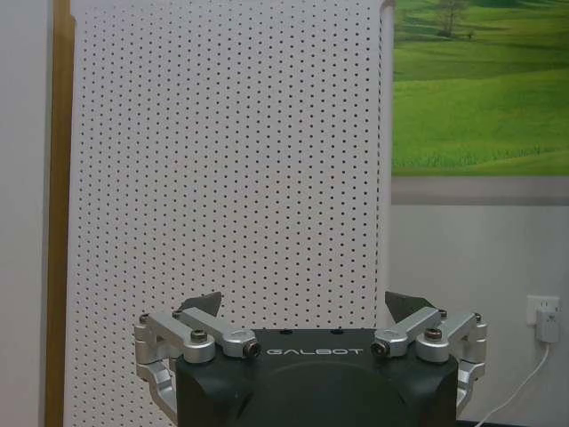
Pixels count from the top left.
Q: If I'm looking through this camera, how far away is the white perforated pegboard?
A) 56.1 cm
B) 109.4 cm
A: A)
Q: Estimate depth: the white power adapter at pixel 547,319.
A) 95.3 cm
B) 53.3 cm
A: A)
